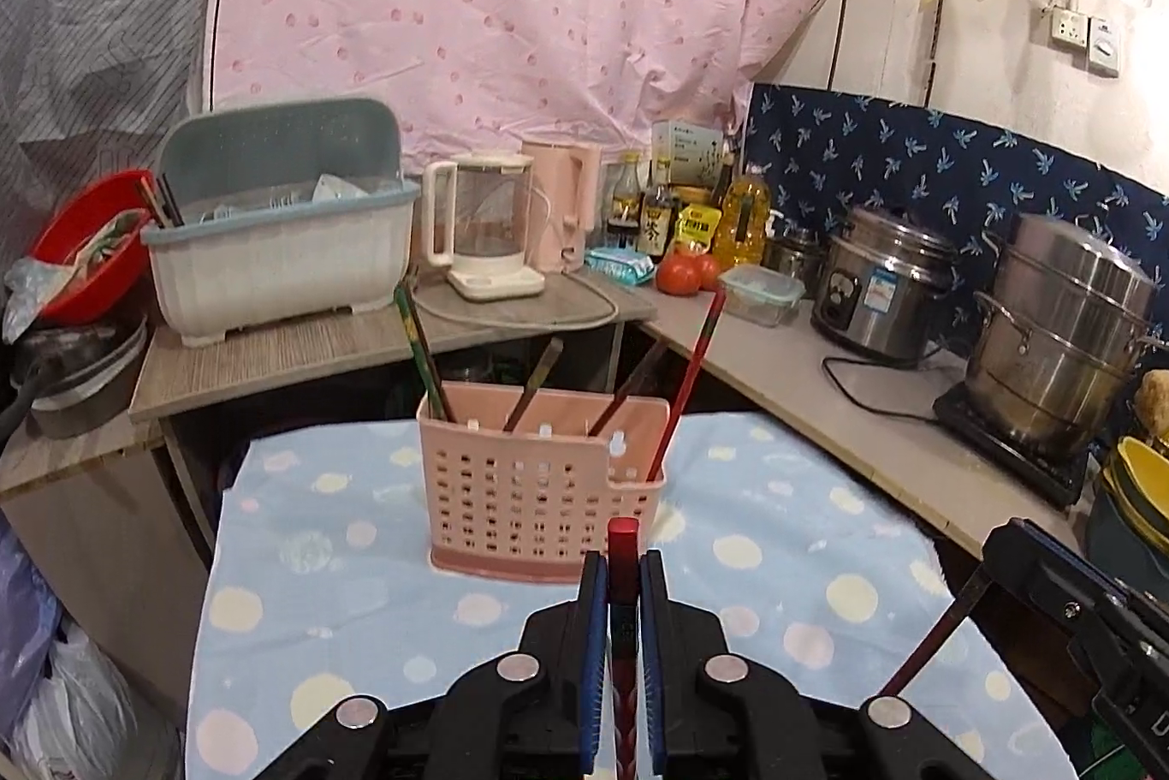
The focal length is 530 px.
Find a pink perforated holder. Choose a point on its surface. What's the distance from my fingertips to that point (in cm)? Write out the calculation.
Where the fingertips would meet: pixel (621, 565), depth ≈ 13.1 cm
Pink perforated holder: pixel (541, 505), depth ≈ 38.7 cm
Ahead = object depth − fingertip depth = 38.7 − 13.1 = 25.6 cm
Right of the fingertips ≈ -6.0 cm
Down from the fingertips ≈ 2.3 cm
Total distance = √(ahead² + right² + down²) = √(25.6² + (-6.0)² + 2.3²) = 26.4 cm
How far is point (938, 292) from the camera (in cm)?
79.8
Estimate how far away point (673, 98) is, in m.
1.124
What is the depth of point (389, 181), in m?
0.699
